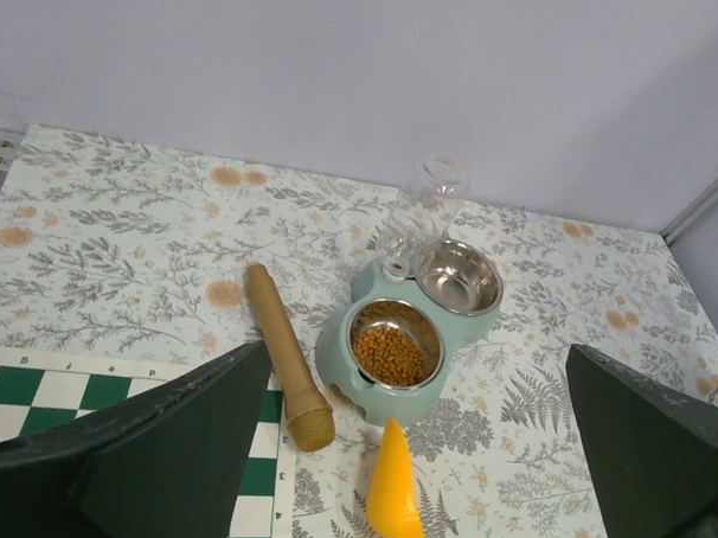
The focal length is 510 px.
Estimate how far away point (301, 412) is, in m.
0.504
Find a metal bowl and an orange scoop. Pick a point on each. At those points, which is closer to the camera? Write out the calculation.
Metal bowl: pixel (456, 275), depth ≈ 72.8 cm
Orange scoop: pixel (393, 516), depth ≈ 47.1 cm
Compare the depths: 47.1 < 72.8
Answer: orange scoop
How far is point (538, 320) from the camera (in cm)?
77.9
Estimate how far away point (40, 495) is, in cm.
6.1
